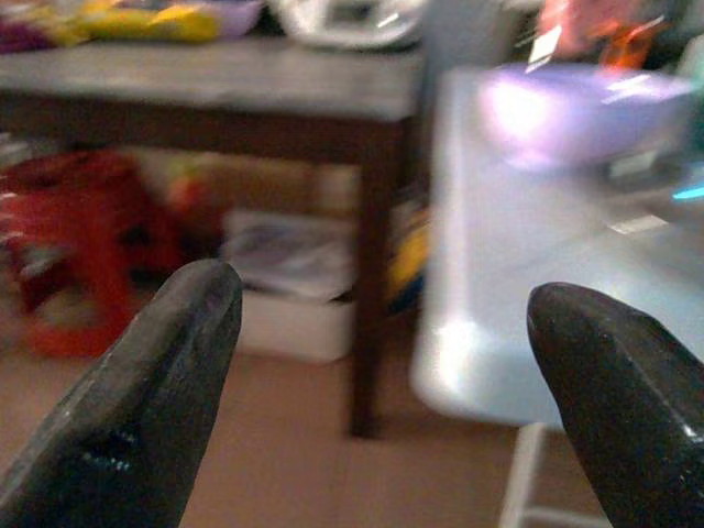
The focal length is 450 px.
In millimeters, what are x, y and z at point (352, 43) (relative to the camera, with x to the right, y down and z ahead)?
(-9, -426, 876)

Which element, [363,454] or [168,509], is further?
[363,454]

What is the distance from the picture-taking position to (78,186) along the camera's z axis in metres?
0.93

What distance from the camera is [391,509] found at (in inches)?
33.60

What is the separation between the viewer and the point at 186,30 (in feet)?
2.94

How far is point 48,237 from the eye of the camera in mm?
914

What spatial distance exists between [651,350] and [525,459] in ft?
2.44

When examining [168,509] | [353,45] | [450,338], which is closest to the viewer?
[168,509]

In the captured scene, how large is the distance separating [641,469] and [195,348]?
71 mm

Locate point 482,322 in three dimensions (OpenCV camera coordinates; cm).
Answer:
(5.5, 2.7, 19.8)

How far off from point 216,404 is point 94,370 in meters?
0.03

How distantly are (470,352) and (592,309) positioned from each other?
0.379 feet

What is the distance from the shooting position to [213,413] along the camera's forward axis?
8.6cm

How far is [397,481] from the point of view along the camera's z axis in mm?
902

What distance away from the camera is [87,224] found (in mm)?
917

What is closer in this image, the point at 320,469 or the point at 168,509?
the point at 168,509

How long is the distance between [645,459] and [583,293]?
0.03 meters

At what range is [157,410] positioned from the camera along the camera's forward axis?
6.2cm

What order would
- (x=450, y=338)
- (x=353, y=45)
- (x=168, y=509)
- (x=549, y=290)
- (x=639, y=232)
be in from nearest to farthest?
(x=168, y=509) < (x=549, y=290) < (x=450, y=338) < (x=639, y=232) < (x=353, y=45)

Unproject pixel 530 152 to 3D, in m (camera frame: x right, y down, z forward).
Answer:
(0.140, -0.088, 0.362)

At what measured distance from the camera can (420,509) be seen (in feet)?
2.81

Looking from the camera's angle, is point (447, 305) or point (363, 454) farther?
point (363, 454)
